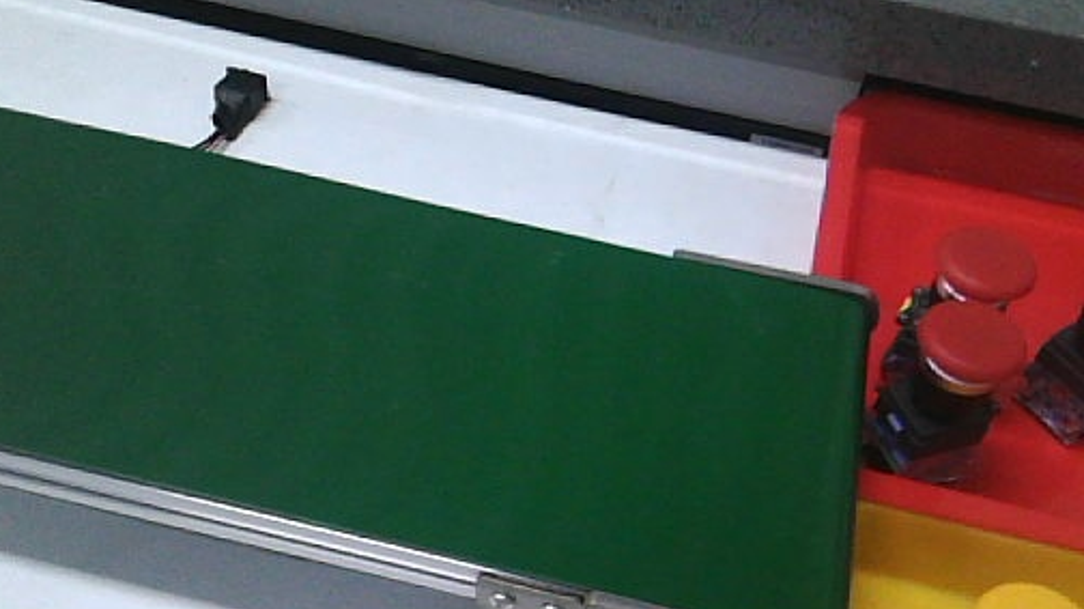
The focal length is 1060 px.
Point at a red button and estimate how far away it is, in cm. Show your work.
Position in the image: (988, 265)
Edges: (938, 264), (1035, 264)
Size in the image = 1035 - 938 = 97 px
Real size ≈ 3.6 cm
Distance from the camera = focal length * real size / size in the image = 1060 * 3.6 / 97 = 39.3 cm
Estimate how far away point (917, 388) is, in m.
0.39
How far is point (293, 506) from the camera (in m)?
0.32
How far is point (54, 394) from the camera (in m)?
0.34
